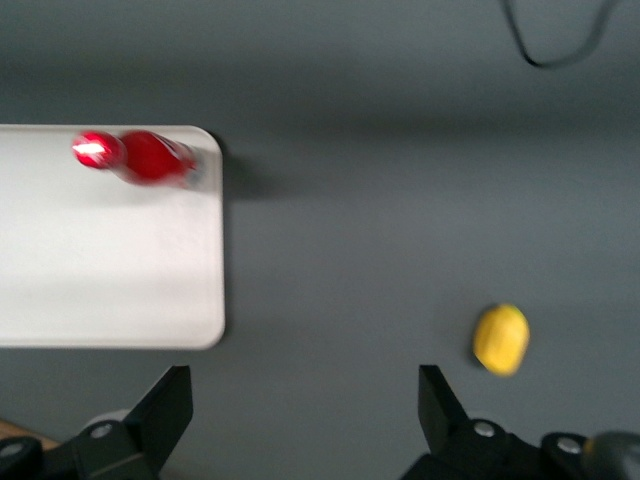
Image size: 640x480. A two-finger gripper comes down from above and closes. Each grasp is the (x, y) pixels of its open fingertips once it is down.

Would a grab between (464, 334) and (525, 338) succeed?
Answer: Yes

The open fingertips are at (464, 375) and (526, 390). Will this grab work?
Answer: No

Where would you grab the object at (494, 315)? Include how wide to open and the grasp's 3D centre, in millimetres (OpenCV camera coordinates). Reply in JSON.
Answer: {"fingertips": [[461, 334], [524, 349]], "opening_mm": 84, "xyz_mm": [209, 127, 476]}

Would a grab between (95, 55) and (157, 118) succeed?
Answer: No

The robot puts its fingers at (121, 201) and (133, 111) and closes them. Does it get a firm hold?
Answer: Yes

